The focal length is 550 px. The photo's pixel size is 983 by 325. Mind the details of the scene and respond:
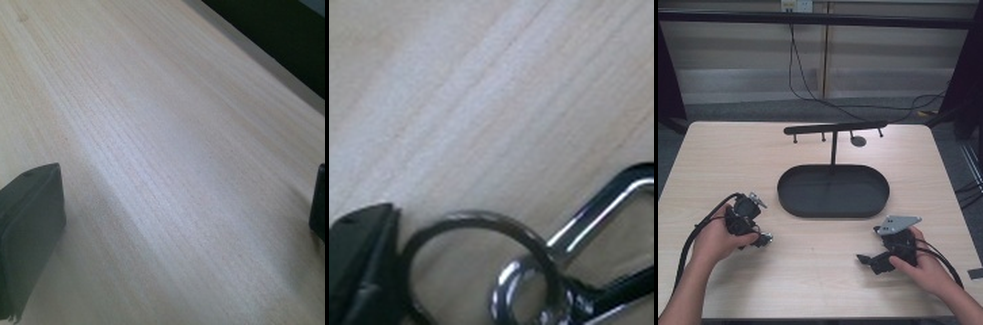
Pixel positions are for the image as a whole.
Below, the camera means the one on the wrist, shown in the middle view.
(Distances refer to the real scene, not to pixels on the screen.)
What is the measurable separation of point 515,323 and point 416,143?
41mm

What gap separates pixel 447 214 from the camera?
111 millimetres

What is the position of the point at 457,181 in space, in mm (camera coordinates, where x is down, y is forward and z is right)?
(4, 112, -7)

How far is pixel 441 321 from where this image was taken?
0.352ft

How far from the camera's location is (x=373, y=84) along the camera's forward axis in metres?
0.12

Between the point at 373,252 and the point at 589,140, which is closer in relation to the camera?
the point at 373,252

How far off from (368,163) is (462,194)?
0.78 inches

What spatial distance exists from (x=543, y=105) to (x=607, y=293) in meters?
0.04

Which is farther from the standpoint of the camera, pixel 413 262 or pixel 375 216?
pixel 413 262

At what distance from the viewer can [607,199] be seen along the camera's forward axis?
0.11 metres

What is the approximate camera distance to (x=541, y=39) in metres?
0.12

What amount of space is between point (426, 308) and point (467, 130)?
0.121ft

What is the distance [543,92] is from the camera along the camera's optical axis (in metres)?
0.12

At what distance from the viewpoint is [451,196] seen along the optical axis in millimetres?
112

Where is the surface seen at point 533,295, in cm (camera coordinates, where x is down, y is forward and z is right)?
(2.4, 9.8, 0.8)

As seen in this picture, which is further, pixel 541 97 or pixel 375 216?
pixel 541 97

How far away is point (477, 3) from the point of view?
0.12 metres
